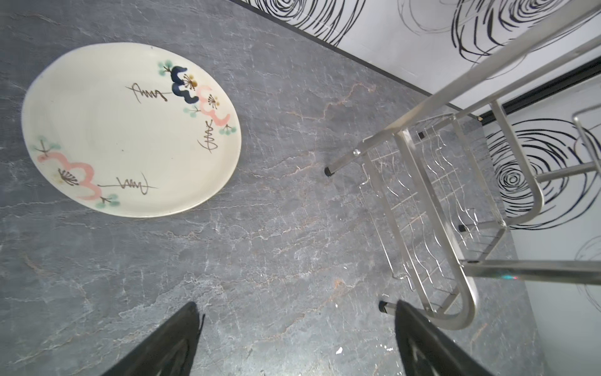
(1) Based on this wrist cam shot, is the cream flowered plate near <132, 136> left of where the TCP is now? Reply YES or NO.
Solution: YES
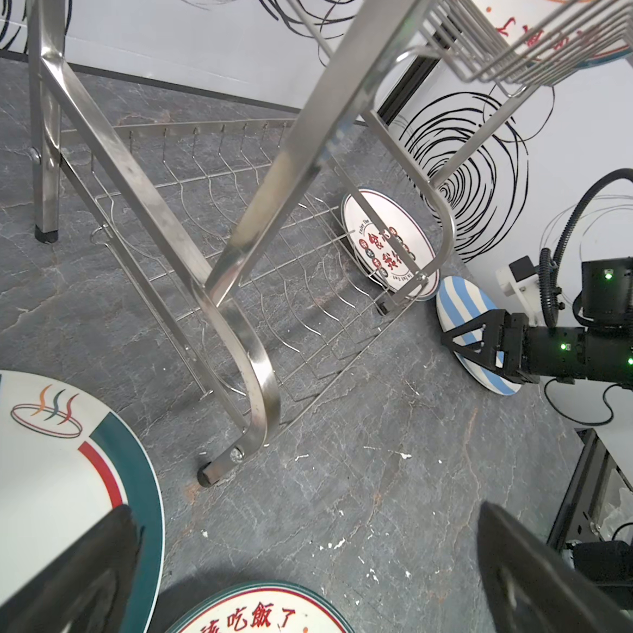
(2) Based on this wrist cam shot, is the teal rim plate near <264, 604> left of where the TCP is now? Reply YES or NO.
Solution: YES
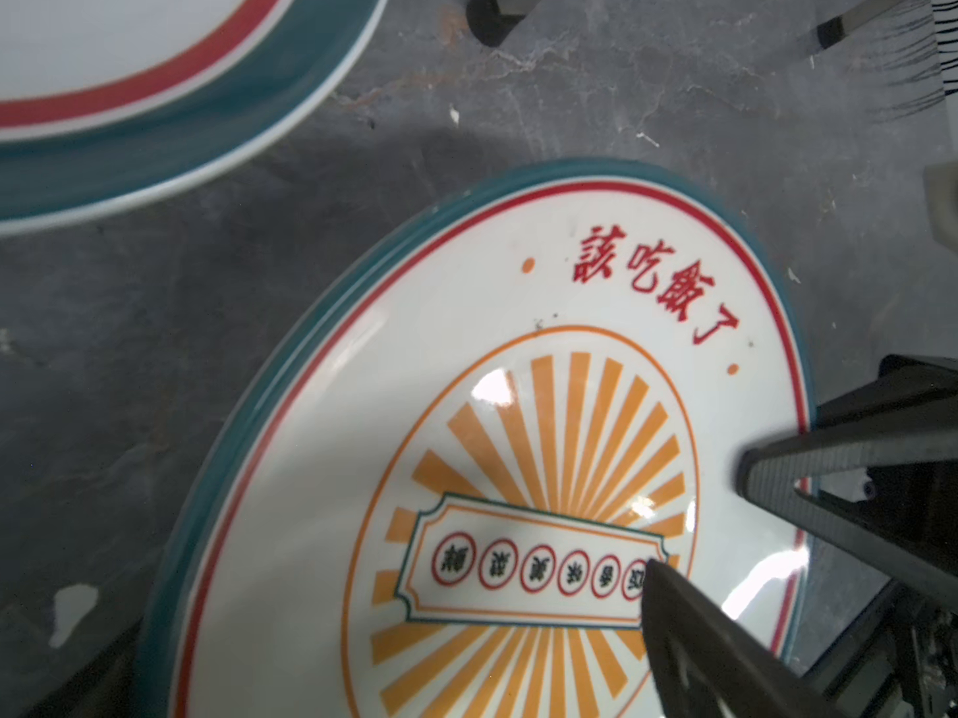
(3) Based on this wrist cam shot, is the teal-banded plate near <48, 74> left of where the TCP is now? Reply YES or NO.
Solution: YES
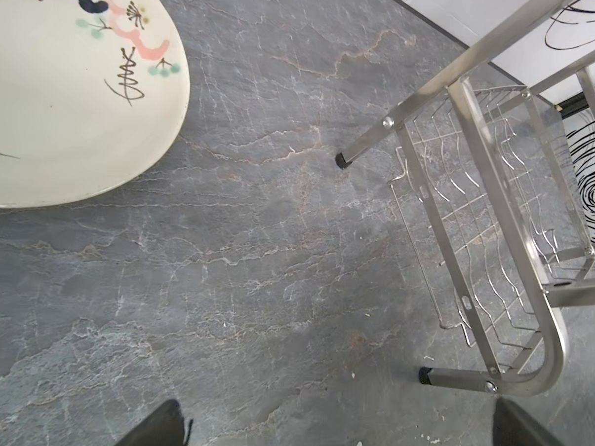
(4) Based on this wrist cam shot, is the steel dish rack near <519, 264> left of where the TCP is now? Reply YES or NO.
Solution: NO
